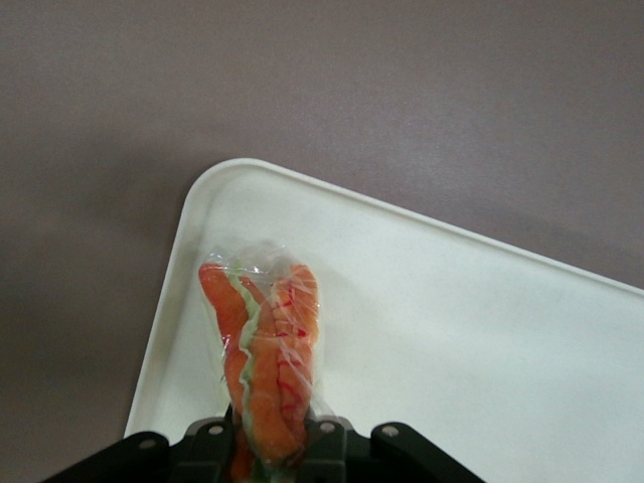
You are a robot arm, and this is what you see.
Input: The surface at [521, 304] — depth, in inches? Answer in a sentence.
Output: The camera is separated from the surface at [521, 304] by 9.6in.
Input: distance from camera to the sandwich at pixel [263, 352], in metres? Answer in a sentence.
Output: The sandwich at pixel [263, 352] sits 0.128m from the camera.
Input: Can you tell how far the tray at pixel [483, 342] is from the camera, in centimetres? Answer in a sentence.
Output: From the viewpoint of this photo, the tray at pixel [483, 342] is 24.6cm away.
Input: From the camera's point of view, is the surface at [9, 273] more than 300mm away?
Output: no
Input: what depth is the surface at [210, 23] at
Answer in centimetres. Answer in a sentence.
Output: In camera coordinates, the surface at [210, 23] has a depth of 20.2cm.
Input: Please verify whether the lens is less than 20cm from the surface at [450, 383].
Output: no
